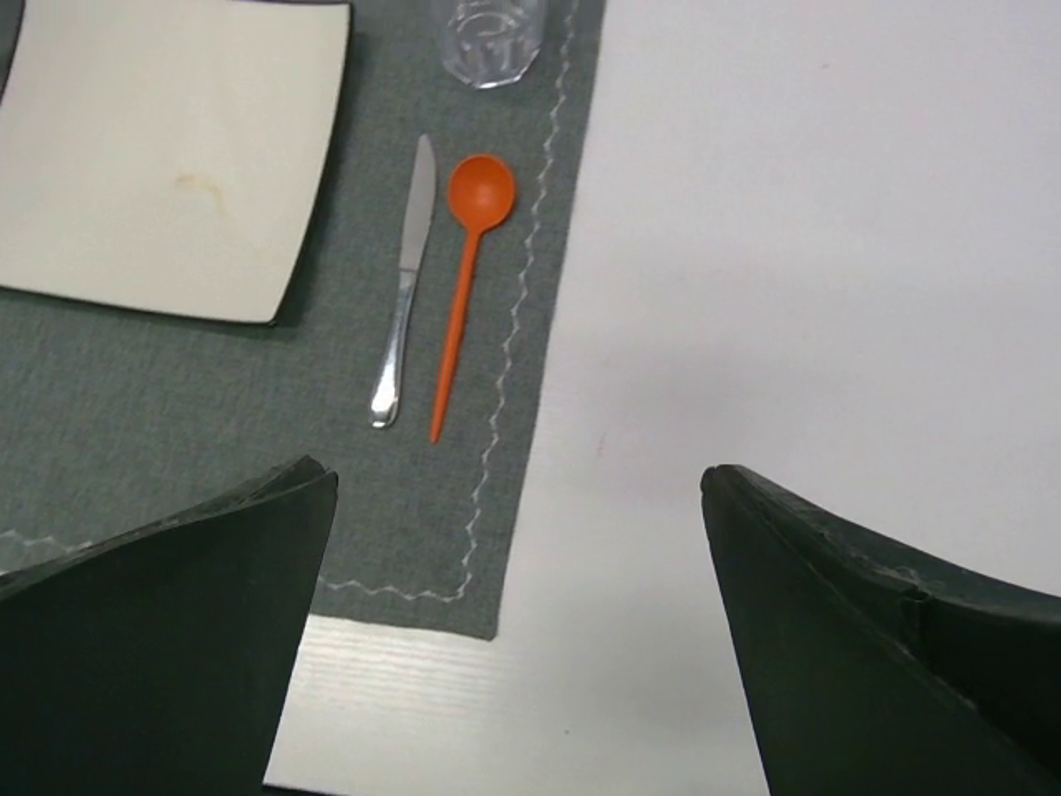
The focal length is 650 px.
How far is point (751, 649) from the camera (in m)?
0.119
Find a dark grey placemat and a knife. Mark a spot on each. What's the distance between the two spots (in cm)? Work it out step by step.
Dark grey placemat: pixel (135, 415), depth ≈ 38.4 cm
Knife: pixel (421, 191), depth ≈ 40.6 cm
Offset in the image plane ≈ 21.8 cm
Depth offset = 40.6 - 38.4 = 2.2 cm
Straight-line distance = √(offset in the image plane² + depth offset²) = √(21.8² + 2.2²) = 21.9 cm
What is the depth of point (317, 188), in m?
0.398
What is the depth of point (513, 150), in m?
0.412
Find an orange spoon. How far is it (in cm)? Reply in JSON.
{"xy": [481, 183], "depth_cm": 39.6}
